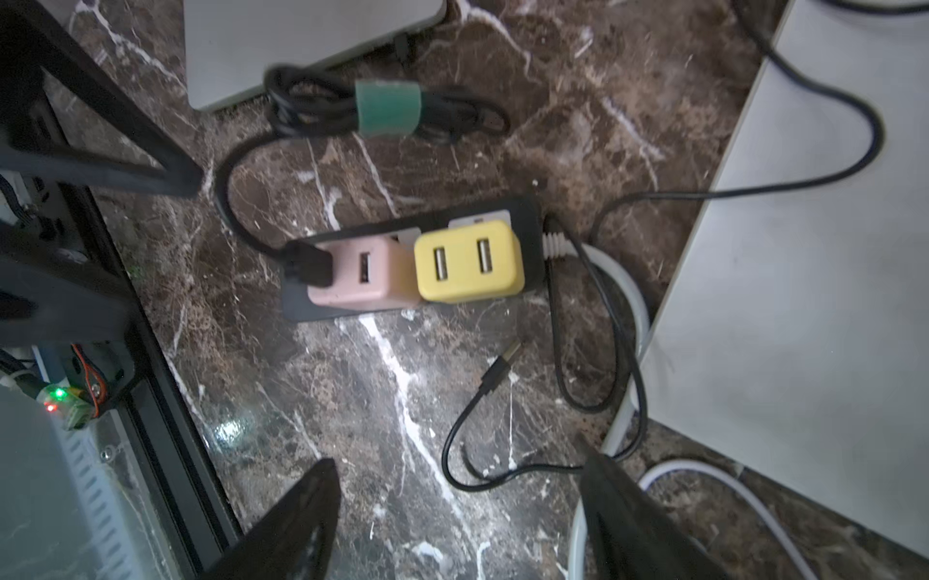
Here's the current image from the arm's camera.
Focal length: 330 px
**Work out how much the end effector should move sideways and vertically to point at the yellow charger near (x=469, y=258). Give it in m. Answer in a sentence.**
Getting the TCP in line with the yellow charger near (x=469, y=258) takes 0.002 m right and 0.041 m up.

**By how much should the gripper move forward to bring its tips level with the pink charger near (x=372, y=264)? Give it in m. Answer in a sentence.**
Measured along the approach axis, the fingertips are short of the pink charger near (x=372, y=264) by 0.061 m.

**To point the jaws dead-on at the pink charger near (x=372, y=264), how much should they move horizontally and vertically in the gripper's frame? Give it in m. Answer in a sentence.**
The sideways and vertical offset from the gripper's axis to the pink charger near (x=372, y=264) is 0.038 m left and 0.036 m up.

**If the end effector travels 0.1 m straight along where it's pointed, does it stop short of the yellow charger near (x=469, y=258)? True or false?**
False

